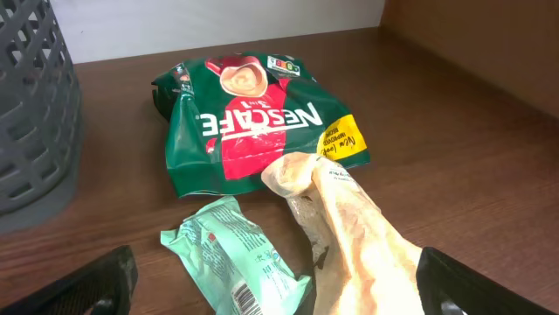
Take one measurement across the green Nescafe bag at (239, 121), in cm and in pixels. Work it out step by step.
Physical span ≈ 18.3 cm
Opposite edges: (167, 136), (340, 101)
Span in pixels = sqrt((340 - 167)^2 + (136 - 101)^2) = 177 px
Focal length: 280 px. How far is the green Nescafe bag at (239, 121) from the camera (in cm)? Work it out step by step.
Depth = focal length * physical span / span in pixels = 280 * 18.3 / 177 = 28.9 cm
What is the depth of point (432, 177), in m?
0.326
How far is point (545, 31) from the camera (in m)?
0.426
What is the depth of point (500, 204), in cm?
29.8
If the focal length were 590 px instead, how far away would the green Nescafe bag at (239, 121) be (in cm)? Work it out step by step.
Depth = focal length * physical span / span in pixels = 590 * 18.3 / 177 = 61.0 cm
